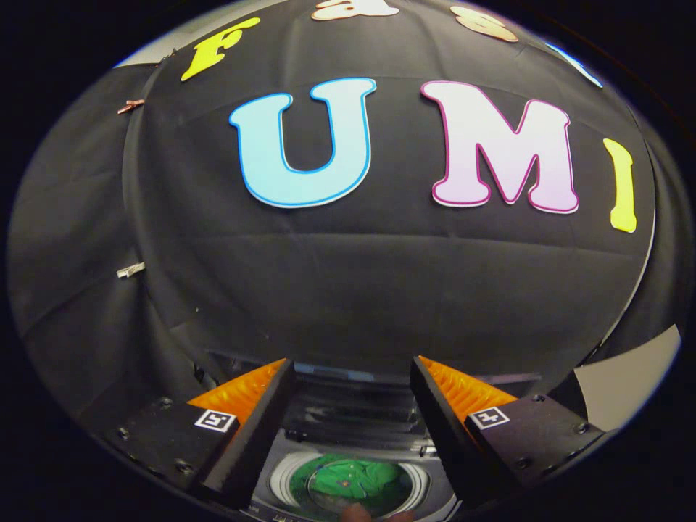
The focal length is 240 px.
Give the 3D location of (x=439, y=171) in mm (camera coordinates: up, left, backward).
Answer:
(191, -167, -387)

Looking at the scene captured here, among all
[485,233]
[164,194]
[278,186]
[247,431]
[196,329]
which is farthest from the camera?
[196,329]

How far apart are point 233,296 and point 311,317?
0.242 m

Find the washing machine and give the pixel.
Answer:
(348, 464)

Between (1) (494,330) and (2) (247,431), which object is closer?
(2) (247,431)

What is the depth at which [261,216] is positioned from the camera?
1.621ft

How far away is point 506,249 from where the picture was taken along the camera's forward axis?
0.410 metres

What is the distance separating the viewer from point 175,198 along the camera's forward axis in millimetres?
521

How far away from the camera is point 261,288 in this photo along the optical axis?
575mm

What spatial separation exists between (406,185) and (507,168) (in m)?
0.212

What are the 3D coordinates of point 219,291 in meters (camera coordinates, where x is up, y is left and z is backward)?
(-0.099, 0.377, -0.619)

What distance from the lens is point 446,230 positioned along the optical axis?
42.7 cm

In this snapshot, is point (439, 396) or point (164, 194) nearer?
point (439, 396)

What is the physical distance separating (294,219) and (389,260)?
21.9cm

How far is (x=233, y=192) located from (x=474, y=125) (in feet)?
1.745

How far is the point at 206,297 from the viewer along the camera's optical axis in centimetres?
64.7

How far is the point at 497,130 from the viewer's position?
12.55 inches

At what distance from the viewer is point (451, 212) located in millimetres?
412
